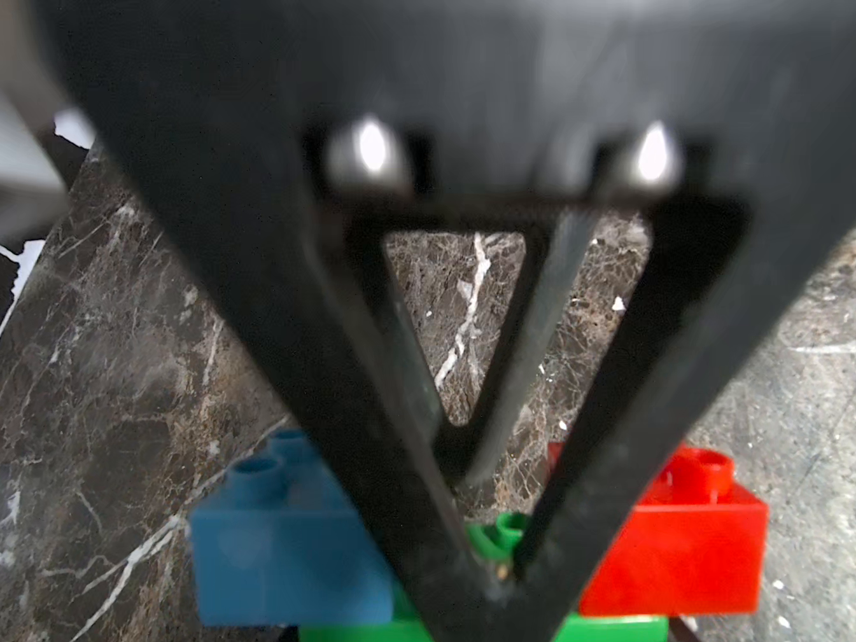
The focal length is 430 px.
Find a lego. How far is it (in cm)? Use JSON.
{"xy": [287, 560], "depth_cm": 6.8}
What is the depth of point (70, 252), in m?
0.342
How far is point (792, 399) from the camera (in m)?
0.187
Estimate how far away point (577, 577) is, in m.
0.058
